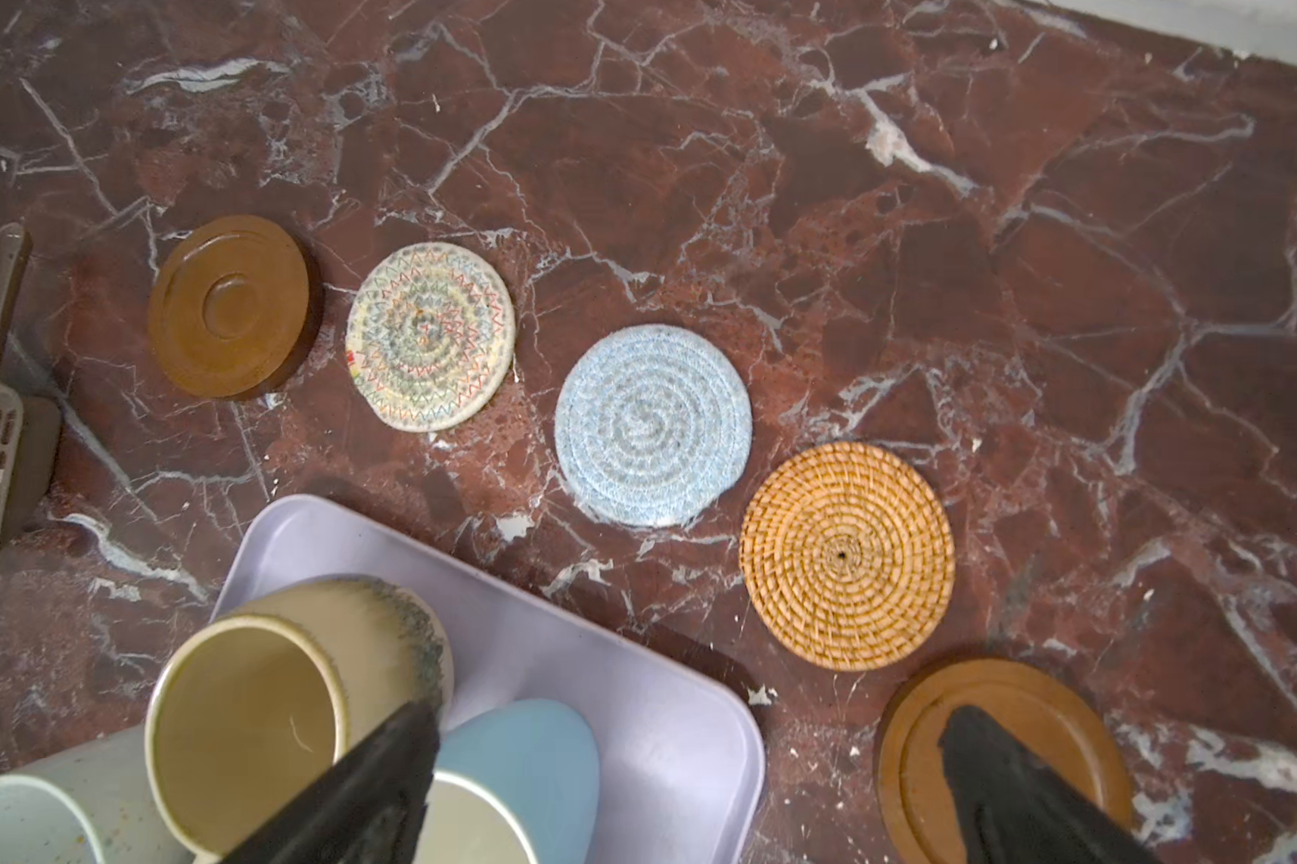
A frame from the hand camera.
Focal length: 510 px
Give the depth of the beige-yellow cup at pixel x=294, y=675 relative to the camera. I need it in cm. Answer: 24.7cm
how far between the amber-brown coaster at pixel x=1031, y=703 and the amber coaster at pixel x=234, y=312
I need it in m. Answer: 0.486m
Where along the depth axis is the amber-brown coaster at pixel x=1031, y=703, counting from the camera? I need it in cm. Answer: 23.9cm
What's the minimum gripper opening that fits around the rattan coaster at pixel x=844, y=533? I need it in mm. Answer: 106mm
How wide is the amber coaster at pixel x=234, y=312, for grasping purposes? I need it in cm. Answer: 11.1cm
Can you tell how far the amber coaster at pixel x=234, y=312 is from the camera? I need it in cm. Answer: 31.9cm
